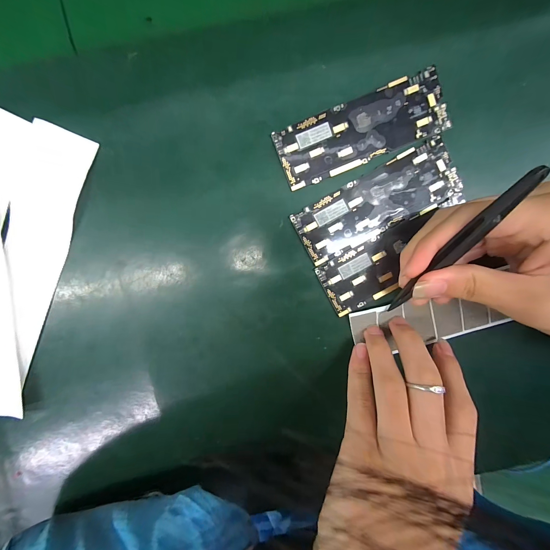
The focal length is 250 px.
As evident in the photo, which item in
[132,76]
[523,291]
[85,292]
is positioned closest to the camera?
[523,291]

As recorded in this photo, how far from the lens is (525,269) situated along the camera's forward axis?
5.53 inches

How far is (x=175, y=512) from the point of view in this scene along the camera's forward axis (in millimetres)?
165

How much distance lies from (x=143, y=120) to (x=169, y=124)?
0.060 ft

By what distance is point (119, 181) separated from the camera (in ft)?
0.62

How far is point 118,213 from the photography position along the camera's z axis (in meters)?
0.19

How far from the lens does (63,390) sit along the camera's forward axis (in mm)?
213

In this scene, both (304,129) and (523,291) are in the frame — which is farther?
(304,129)

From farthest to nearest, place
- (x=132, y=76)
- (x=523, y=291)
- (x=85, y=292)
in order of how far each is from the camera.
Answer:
1. (x=85, y=292)
2. (x=132, y=76)
3. (x=523, y=291)

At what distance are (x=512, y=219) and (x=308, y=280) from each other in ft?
0.40

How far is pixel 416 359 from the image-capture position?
16.1cm

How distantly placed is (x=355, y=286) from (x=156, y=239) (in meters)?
0.16

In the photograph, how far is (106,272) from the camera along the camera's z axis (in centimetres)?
19.8

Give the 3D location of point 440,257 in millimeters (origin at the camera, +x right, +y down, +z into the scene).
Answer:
(99, -10, 151)

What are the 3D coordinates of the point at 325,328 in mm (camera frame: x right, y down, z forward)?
(41, 43, 205)

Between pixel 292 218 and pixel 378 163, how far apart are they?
0.248 ft

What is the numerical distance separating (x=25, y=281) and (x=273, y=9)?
0.28 meters

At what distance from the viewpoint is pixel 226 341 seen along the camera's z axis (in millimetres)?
208

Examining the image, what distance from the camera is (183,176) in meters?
0.19

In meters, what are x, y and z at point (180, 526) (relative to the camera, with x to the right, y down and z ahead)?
(-0.059, 0.158, 0.158)

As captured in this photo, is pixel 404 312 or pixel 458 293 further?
pixel 404 312

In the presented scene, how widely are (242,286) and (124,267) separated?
9.3 centimetres
